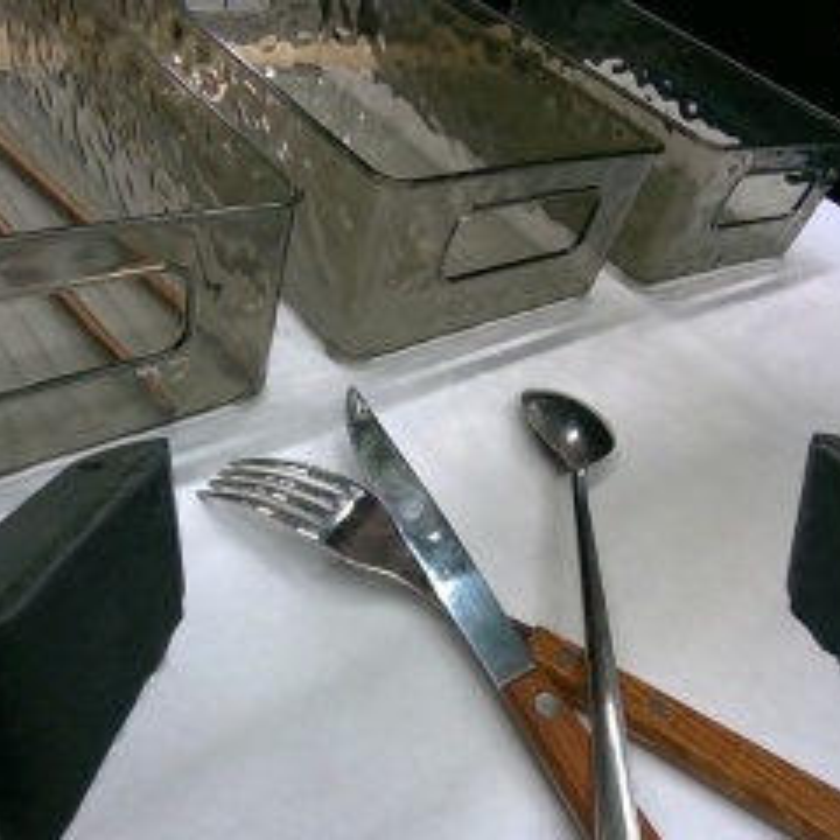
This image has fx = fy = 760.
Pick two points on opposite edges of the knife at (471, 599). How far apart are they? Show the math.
Actual size ≈ 13.5 cm
Opposite edges: (347, 396), (593, 796)
Size in pixels = √((593 - 347)² + (796 - 396)²) = 470 px
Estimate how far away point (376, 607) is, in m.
0.213
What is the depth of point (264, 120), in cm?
27.0
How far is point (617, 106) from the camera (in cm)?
35.9
